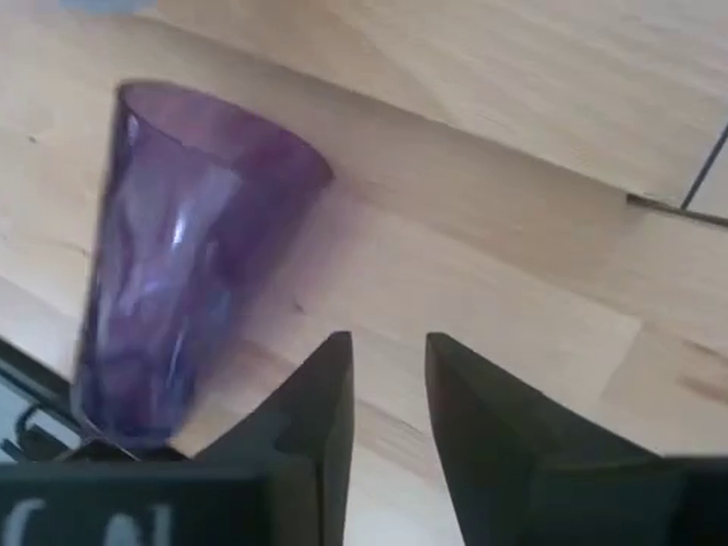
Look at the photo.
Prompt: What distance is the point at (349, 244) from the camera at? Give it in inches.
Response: 9.3 inches

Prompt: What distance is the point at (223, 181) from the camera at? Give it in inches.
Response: 6.8 inches

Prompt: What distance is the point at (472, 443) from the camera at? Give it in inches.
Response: 3.1 inches

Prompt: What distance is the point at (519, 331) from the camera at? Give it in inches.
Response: 8.6 inches

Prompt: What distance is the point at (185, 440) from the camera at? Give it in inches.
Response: 11.2 inches

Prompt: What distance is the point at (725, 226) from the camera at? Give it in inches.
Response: 7.5 inches

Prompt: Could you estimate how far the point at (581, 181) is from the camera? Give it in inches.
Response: 7.9 inches

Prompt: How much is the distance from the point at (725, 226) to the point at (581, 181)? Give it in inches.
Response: 2.1 inches

